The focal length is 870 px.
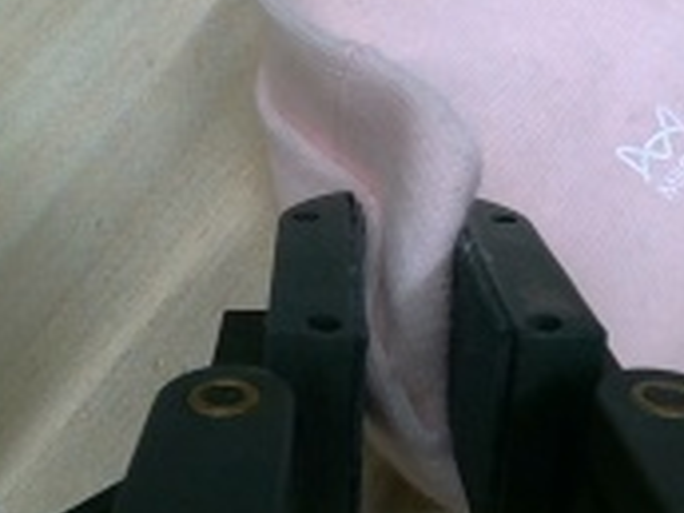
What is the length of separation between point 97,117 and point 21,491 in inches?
1.97

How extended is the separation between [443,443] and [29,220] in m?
0.062

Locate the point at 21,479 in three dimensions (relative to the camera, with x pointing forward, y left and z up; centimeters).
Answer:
(10.5, 3.9, -2.7)

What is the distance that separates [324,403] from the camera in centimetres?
6.6

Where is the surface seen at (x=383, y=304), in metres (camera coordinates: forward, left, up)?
(0.089, -0.004, -0.005)

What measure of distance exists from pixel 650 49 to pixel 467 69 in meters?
0.026

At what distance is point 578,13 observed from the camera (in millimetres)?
118

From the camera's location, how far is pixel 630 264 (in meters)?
0.110

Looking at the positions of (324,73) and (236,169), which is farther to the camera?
(236,169)

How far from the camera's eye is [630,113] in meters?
0.115

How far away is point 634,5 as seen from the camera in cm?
11.9

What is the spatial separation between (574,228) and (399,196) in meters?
0.032

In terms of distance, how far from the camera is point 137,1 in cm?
12.4

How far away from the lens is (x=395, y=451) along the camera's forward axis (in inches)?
3.69

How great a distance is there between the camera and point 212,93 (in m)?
0.122

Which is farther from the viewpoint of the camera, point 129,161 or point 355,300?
point 129,161

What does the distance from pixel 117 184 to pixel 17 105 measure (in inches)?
0.70

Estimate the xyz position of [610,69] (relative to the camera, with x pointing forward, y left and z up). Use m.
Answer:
(0.116, -0.036, 0.025)

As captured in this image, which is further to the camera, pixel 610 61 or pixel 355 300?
pixel 610 61

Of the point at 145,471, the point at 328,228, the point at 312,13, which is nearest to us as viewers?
the point at 145,471

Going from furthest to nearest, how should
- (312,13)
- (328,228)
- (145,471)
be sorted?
(312,13)
(328,228)
(145,471)

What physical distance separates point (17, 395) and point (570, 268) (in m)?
0.071

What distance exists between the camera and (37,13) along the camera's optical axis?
0.400 ft
